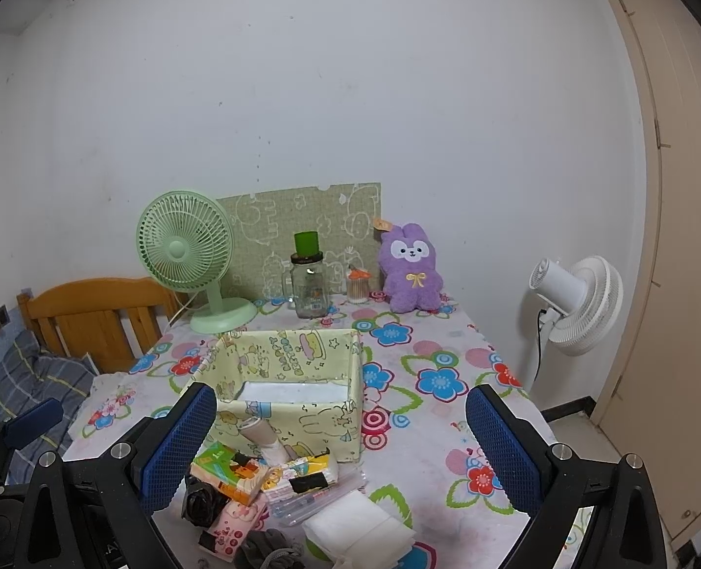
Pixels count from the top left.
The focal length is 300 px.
Prompt: Work out how far the table at (441, 435) is from the open box at (294, 406). Round it.
Response: about 19 cm

Prompt: Estimate how far from the lens the plush toy at (412, 273) is. Round it.
Response: about 65 cm

Prompt: Work out whether the crumpled bag at (201, 501) or the small container at (359, 286) is the more distant one.
Response: the small container

Prompt: How far does the camera sit from the open box at (294, 406)? Round it.
Response: about 27 cm

Prompt: Depth to point (280, 131), please. Round it.
Response: about 65 cm

Prompt: Determine the additional camera distance of point (393, 75) over the folded cloth at (358, 533). Round it.
Response: about 42 cm

Prompt: Give the depth of the standing fan at (573, 303) relative to the camera. Round it.
Response: about 63 cm

Prompt: Estimate depth: the jar at (311, 288). Round it.
Response: about 64 cm

